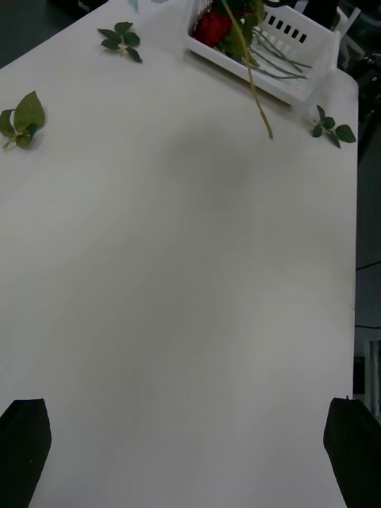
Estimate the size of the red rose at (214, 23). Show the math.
Physical span: about 8.8 cm
Opposite edges: (204, 43), (221, 13)
Apparent span = sqrt((221 - 204)^2 + (43 - 13)^2) = 34 px
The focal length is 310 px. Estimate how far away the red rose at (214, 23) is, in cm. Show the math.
Distance from the camera = focal length * physical span / apparent span = 310 * 8.8 / 34 = 80.2 cm
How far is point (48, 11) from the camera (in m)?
1.964
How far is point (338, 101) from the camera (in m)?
0.892
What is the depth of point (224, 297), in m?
0.454
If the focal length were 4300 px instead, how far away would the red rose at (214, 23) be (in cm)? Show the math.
Distance from the camera = focal length * physical span / apparent span = 4300 * 8.8 / 34 = 1112.9 cm
